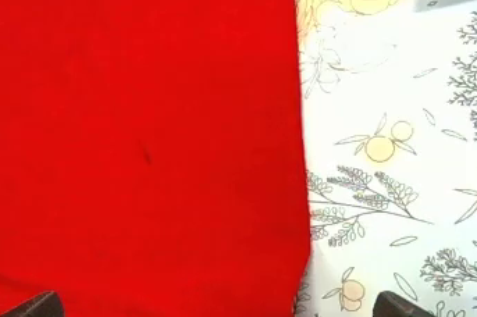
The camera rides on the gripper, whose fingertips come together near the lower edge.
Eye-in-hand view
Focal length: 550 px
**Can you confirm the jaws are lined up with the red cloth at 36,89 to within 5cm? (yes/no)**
No

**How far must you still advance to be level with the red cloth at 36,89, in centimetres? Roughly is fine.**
Roughly 17cm

